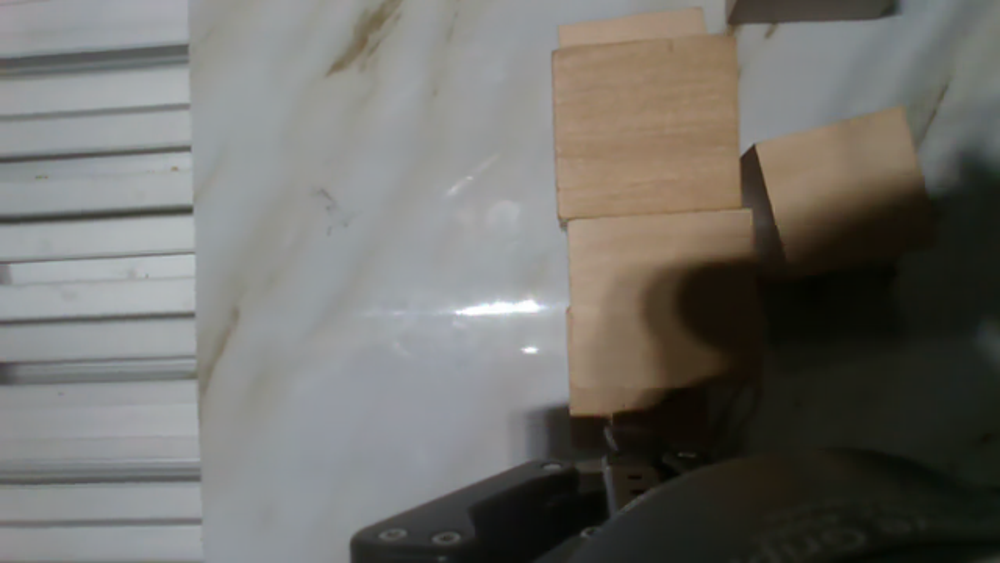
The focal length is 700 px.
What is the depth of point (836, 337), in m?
0.282
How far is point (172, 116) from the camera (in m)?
0.312
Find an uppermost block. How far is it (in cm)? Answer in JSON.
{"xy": [647, 103], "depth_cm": 19.3}
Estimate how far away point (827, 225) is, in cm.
23.6
